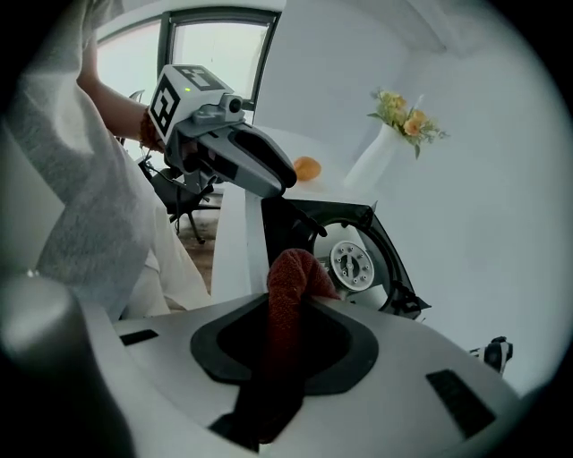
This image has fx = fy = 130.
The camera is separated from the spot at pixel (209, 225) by 51.7 inches.
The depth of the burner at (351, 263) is 6.7 inches.
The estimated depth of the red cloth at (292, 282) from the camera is 3.9 inches.
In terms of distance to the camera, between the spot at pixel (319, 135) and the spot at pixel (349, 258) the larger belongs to the spot at pixel (319, 135).
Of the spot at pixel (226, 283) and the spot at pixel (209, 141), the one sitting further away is the spot at pixel (226, 283).
